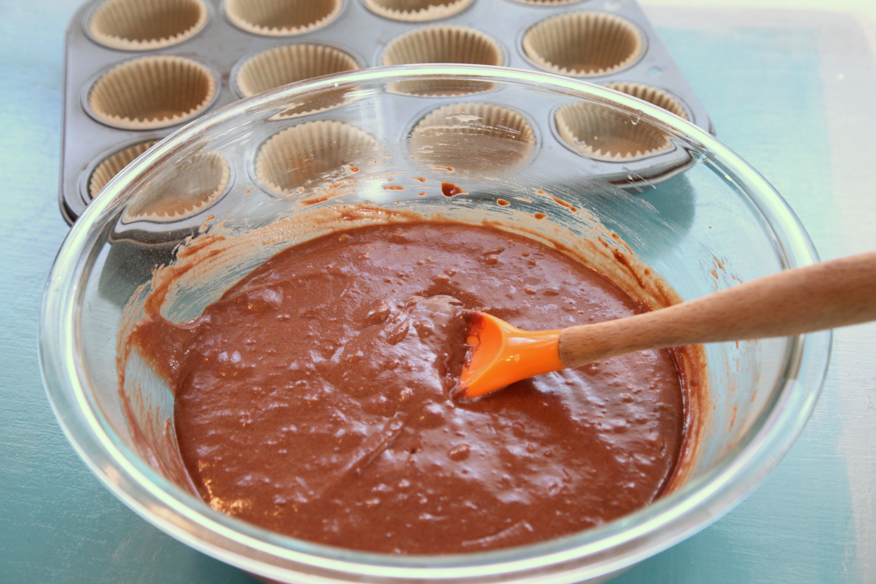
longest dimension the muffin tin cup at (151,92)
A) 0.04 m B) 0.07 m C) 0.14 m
B)
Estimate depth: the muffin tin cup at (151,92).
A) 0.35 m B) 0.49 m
B)
